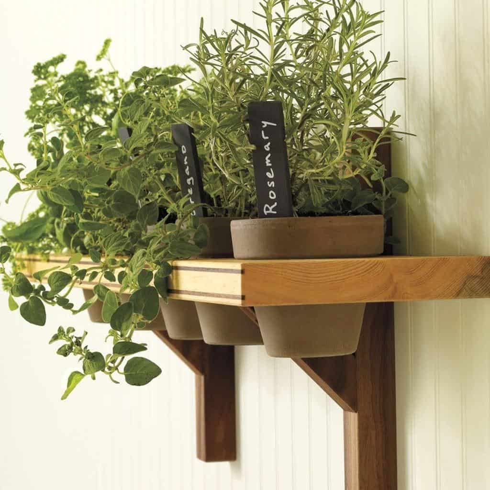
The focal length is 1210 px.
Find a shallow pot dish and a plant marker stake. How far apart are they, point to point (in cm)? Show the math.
Shallow pot dish: pixel (308, 245), depth ≈ 115.8 cm
Plant marker stake: pixel (270, 159), depth ≈ 116.2 cm
Offset in the image plane ≈ 9.0 cm
Depth offset = 116.2 - 115.8 = 0.4 cm
Total distance = √(offset in the image plane² + depth offset²) = √(9.0² + 0.4²) = 9.0 cm
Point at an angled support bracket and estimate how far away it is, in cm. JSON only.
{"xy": [210, 395], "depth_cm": 177.7}
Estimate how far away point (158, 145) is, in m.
1.269
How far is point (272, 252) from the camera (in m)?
1.158
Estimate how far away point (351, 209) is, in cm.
124.6
